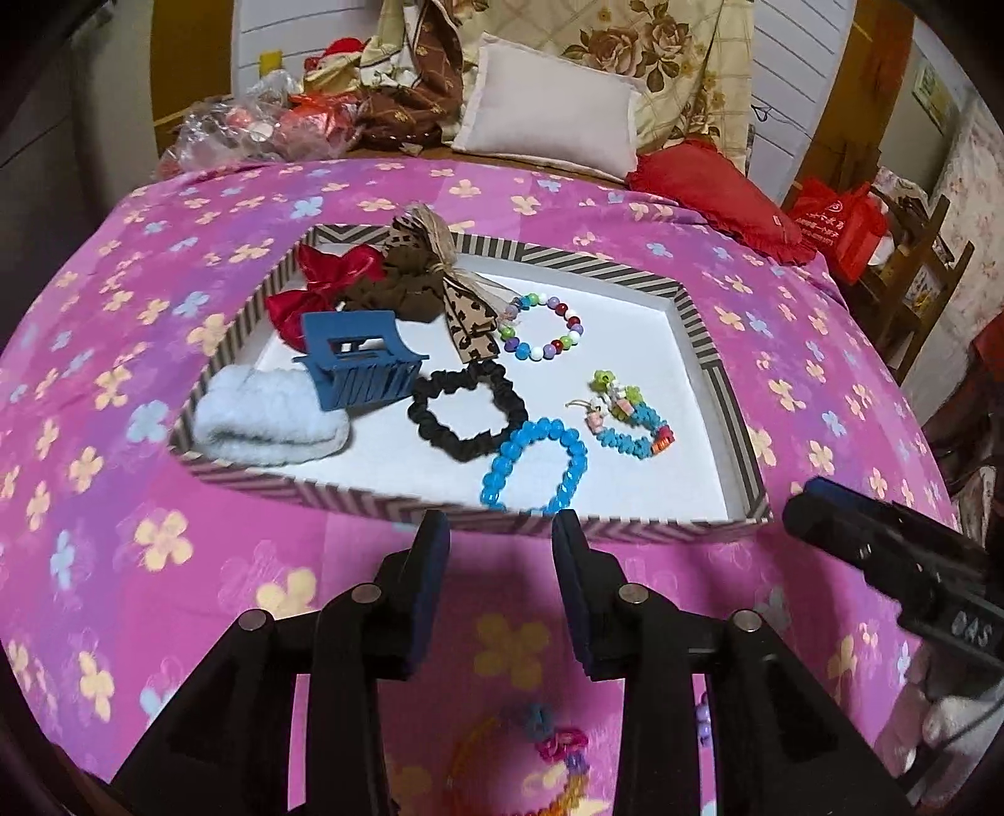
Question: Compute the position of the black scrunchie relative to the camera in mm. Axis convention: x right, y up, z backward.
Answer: (-10, 29, -229)

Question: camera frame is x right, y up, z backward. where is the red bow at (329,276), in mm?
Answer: (-129, 108, -253)

